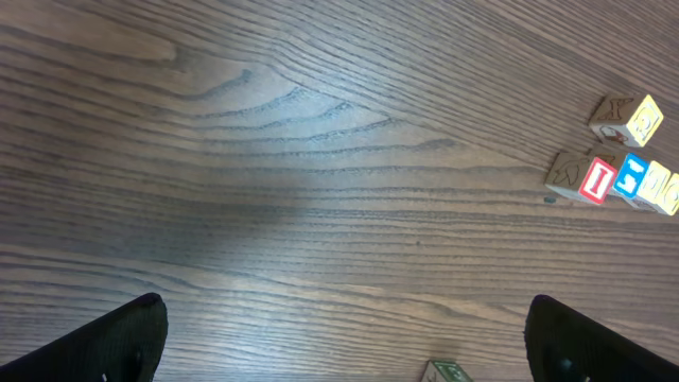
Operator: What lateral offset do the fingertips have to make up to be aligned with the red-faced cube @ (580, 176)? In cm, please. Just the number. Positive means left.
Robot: -18.1
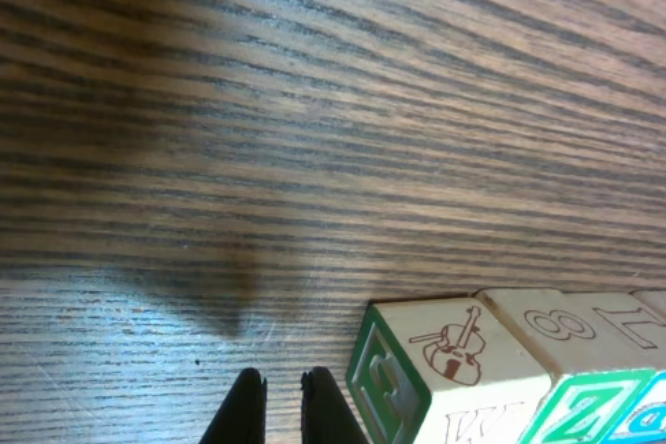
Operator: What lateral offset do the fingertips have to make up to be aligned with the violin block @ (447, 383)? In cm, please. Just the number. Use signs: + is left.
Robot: -3.5
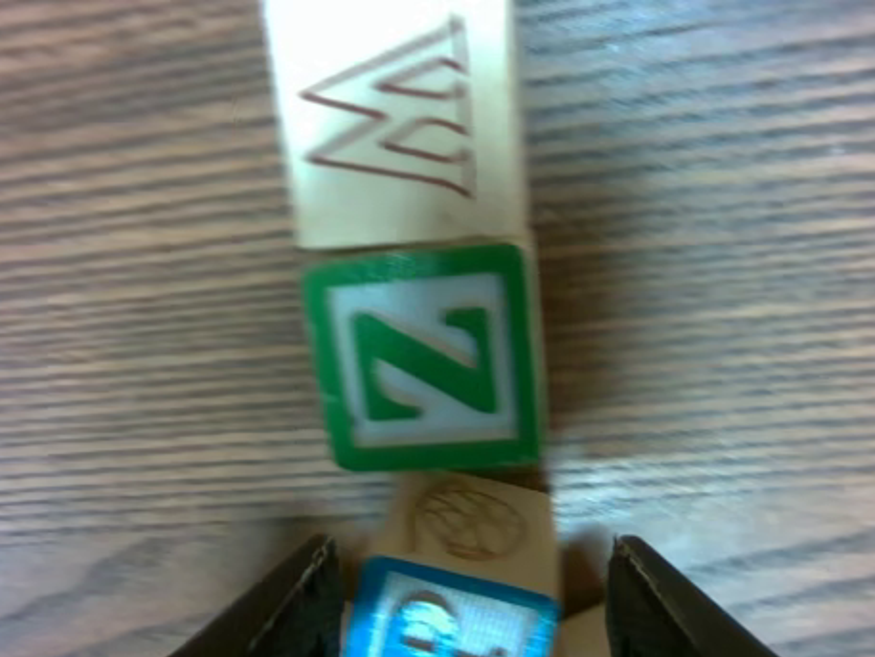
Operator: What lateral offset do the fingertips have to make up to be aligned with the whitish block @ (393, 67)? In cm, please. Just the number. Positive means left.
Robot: +0.9
